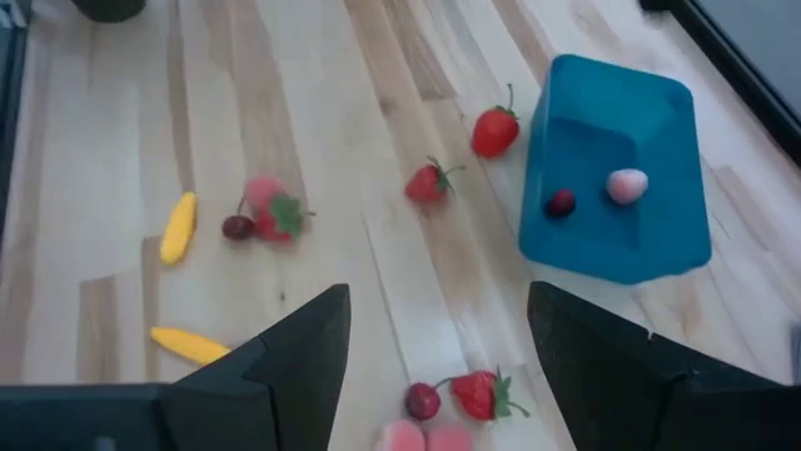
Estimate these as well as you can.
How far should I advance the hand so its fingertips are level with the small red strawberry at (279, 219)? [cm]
19.3cm

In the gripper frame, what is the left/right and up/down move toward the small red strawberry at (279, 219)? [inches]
Left 4.1in; down 1.8in

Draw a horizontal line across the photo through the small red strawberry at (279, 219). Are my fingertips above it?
No

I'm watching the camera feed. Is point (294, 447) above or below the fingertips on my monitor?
Below

